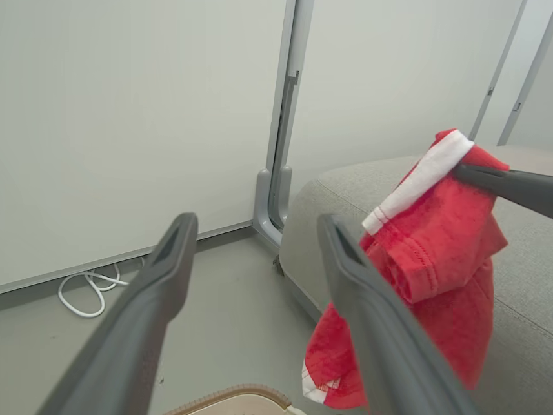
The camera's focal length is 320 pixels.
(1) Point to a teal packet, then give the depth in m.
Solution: not in the image
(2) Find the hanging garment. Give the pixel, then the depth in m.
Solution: 435,255, 0.197 metres
